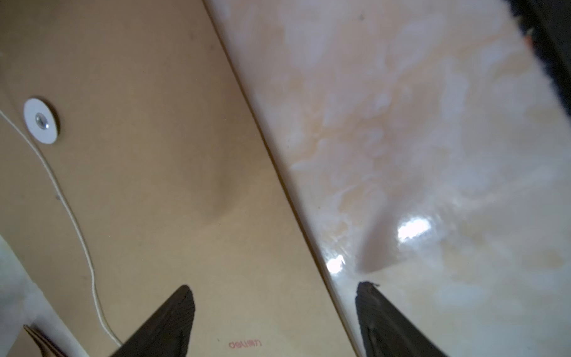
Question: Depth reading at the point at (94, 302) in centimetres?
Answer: 16.2

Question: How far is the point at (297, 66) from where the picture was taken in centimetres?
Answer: 8.0

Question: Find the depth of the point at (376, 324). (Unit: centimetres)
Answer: 8.3

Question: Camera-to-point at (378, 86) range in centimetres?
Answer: 7.8

